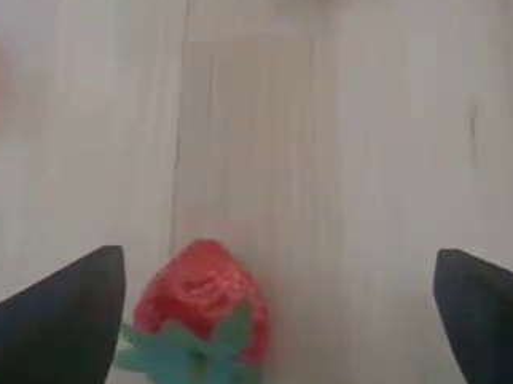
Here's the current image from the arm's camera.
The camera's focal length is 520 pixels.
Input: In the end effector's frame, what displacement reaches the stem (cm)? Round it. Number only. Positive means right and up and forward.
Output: -2, -1, -1
